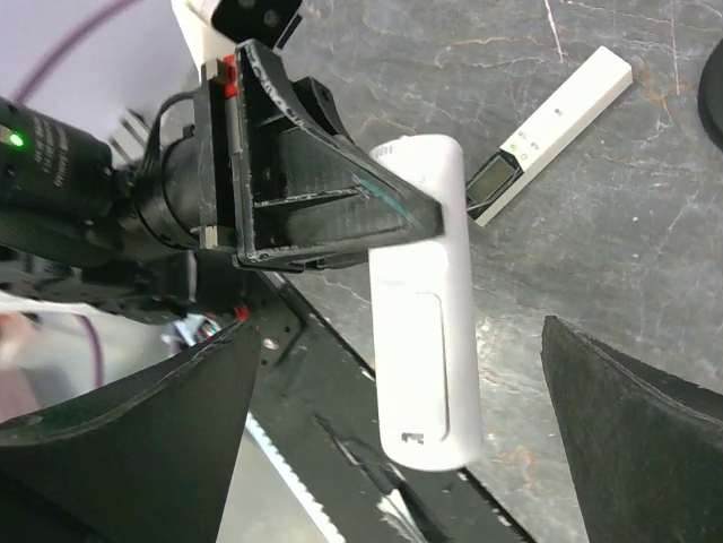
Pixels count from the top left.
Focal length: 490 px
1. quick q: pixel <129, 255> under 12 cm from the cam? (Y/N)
N
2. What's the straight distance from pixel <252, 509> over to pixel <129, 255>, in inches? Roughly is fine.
~11 in
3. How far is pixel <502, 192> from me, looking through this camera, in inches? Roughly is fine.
The depth is 14 in.
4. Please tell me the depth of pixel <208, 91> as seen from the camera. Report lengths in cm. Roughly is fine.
That's 22 cm.
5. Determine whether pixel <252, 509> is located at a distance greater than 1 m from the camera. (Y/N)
N
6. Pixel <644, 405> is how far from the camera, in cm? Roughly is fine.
Pixel <644, 405> sits about 8 cm away.
